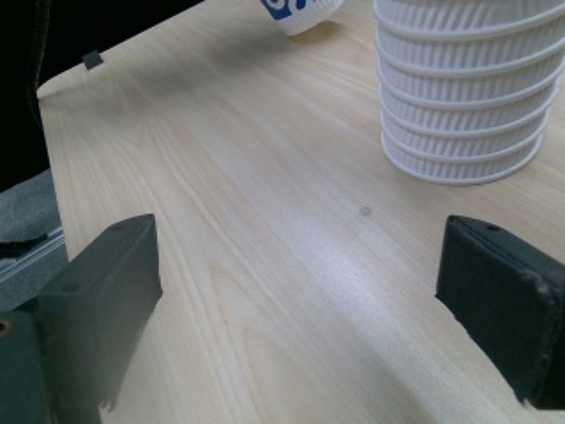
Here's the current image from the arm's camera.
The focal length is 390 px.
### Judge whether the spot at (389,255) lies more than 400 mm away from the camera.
Nope.

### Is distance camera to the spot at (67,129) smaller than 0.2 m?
Nope.

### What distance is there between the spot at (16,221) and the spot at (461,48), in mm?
1492

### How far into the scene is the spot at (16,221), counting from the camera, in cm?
126.7

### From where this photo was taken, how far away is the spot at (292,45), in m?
0.337

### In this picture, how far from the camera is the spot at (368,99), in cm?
25.6

